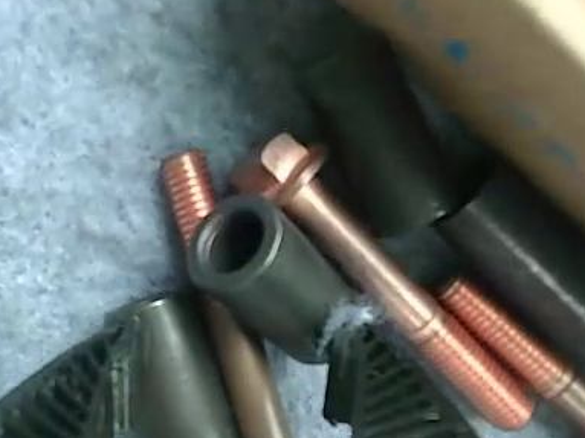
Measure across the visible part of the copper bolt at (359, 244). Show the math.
Actual span ≈ 7.2 cm
Endpoints: (259, 151), (531, 404)
Span in pixels = √((531 − 259)² + (404 − 151)²) = 371 px
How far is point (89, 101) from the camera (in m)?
0.132
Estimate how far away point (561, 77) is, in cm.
9.0
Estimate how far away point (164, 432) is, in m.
0.126
